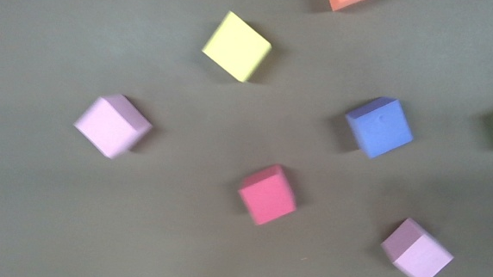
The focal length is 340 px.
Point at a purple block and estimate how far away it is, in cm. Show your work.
Position in the image: (410, 247)
Edges: (399, 268), (432, 236)
Size in the image = √((432 − 399)² + (268 − 236)²) = 46 px
True size ≈ 6.7 cm
Distance = focal length × true size ÷ size in the image = 340 × 6.7 ÷ 46 = 49.5 cm
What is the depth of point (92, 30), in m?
0.48
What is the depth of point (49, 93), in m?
0.51
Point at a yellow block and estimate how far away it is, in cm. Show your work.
Position in the image: (236, 46)
Edges: (216, 30), (258, 64)
Size in the image = √((258 − 216)² + (64 − 30)²) = 54 px
True size ≈ 6.6 cm
Distance = focal length × true size ÷ size in the image = 340 × 6.6 ÷ 54 = 41.6 cm
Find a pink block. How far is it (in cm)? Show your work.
Position in the image: (111, 122)
Edges: (93, 144), (132, 105)
Size in the image = √((132 − 93)² + (144 − 105)²) = 55 px
True size ≈ 7.7 cm
Distance = focal length × true size ÷ size in the image = 340 × 7.7 ÷ 55 = 47.6 cm
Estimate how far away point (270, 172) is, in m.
0.49
